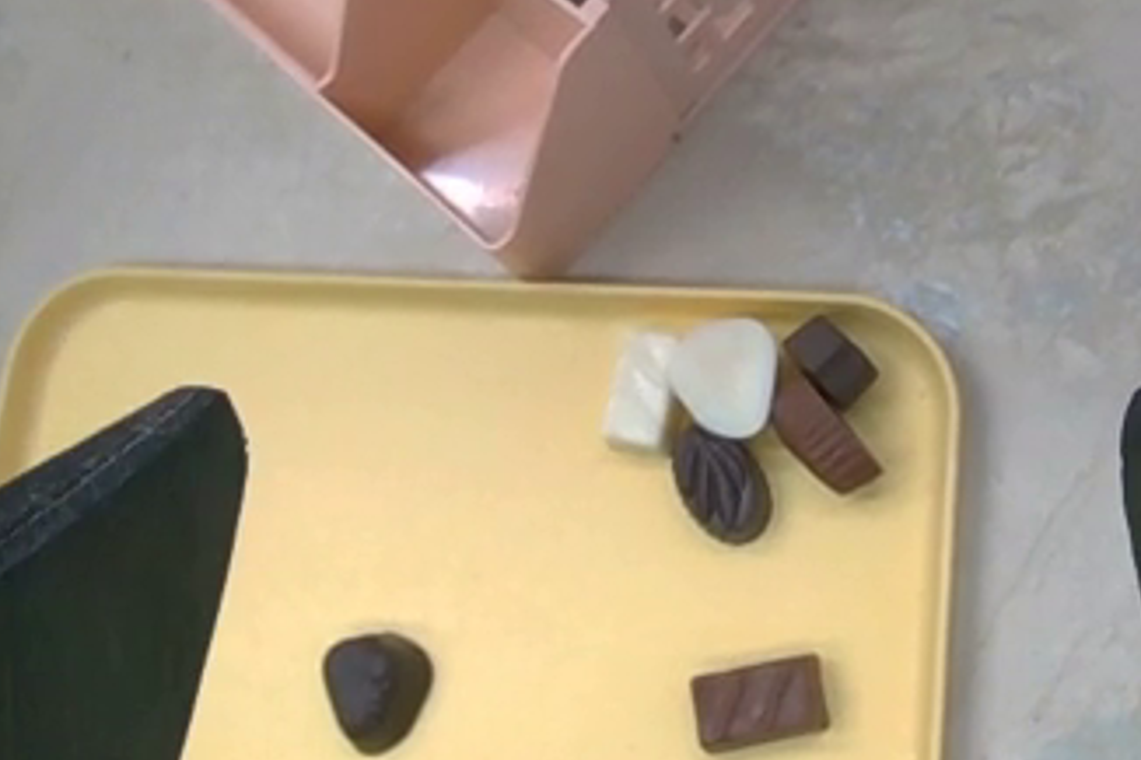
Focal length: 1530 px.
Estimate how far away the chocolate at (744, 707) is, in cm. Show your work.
True span ~ 3.5 cm
Edges: (697, 716), (824, 692)
Apparent span = sqrt((824 - 697)**2 + (716 - 692)**2) = 129 px
Depth = focal length * true span / apparent span = 1530 * 3.5 / 129 = 41.5 cm
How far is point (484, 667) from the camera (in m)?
0.440
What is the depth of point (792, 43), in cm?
47.7
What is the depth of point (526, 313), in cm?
46.8
